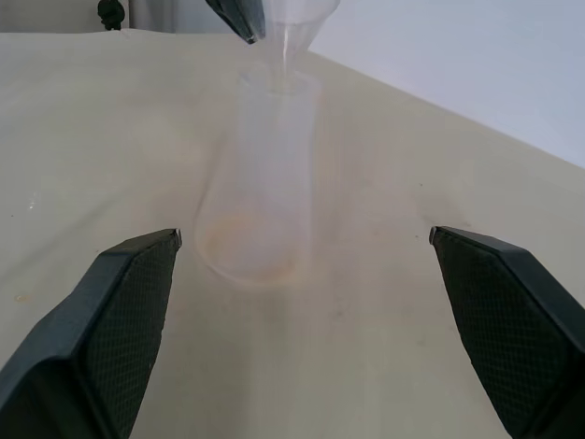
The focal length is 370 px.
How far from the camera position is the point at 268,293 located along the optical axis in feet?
0.762

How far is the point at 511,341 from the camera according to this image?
68 millimetres

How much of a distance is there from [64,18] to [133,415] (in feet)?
3.869

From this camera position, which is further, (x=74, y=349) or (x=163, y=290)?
(x=163, y=290)

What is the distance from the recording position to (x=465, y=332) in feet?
0.273

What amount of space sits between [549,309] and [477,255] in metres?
0.019

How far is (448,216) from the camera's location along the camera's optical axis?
0.349 metres

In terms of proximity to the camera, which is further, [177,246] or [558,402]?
[177,246]

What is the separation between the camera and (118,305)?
6.5 centimetres

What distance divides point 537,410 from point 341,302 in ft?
0.578

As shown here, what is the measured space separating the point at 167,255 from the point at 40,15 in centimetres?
115.5

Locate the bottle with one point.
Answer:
(263, 175)

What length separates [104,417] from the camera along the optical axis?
0.061 m

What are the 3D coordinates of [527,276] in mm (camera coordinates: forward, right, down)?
(68, 44, 11)

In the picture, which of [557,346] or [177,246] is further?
[177,246]

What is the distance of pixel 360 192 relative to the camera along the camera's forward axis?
347 mm

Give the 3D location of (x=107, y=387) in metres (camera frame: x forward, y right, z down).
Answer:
(0.062, -0.031, 0.028)

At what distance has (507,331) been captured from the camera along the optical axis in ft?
0.227
